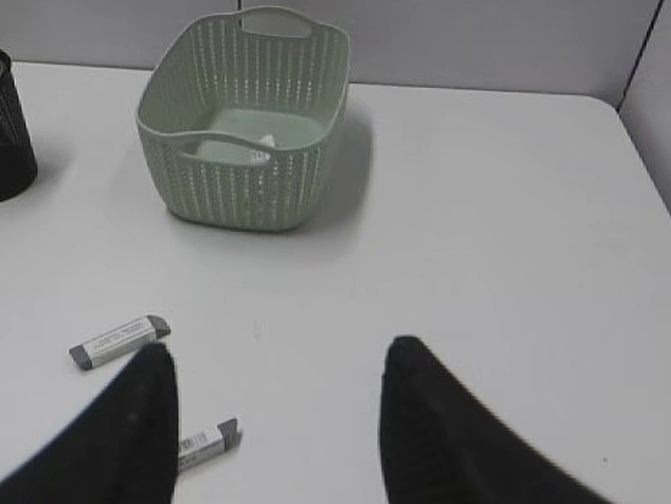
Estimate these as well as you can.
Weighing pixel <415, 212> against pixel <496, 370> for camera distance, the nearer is pixel <496, 370>.
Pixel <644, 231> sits 58.1 cm from the camera.
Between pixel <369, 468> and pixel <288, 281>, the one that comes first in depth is pixel <369, 468>.
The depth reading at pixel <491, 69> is 72.1 cm.
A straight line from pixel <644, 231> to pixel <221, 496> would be 39.4 cm long.
